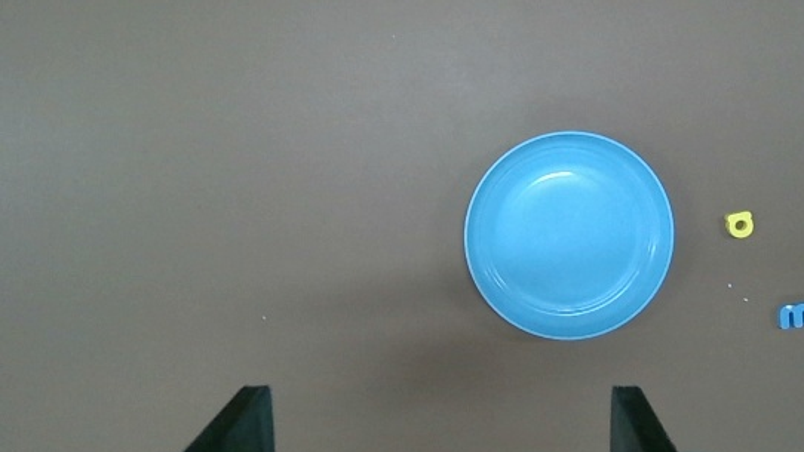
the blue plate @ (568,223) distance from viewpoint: 55.7 cm
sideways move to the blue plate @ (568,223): right 9.6 cm
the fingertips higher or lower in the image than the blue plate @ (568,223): lower
